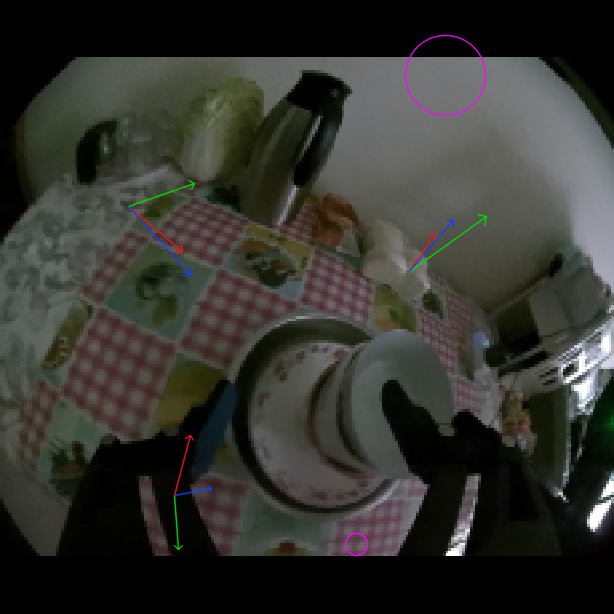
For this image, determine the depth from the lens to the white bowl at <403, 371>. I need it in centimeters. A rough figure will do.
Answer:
19
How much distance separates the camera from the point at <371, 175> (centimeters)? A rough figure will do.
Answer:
45
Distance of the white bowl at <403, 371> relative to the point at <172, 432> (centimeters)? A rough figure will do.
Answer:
18
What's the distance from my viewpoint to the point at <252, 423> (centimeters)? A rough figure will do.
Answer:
19
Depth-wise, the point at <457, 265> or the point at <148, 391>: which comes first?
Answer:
point at <148, 391>
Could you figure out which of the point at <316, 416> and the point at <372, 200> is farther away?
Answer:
point at <372, 200>
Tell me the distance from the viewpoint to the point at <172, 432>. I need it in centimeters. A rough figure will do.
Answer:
7
